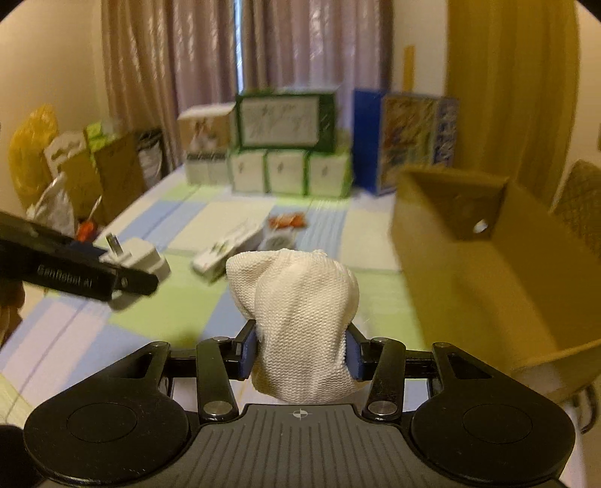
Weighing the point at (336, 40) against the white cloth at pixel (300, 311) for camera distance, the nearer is the white cloth at pixel (300, 311).
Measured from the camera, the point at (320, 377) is 11.7 cm away.
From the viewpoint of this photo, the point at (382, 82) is 121.2 cm away.
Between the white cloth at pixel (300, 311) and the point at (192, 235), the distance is 41.3 cm.
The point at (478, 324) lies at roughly 17.0 cm from the camera.
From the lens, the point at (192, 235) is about 48.1 cm away.
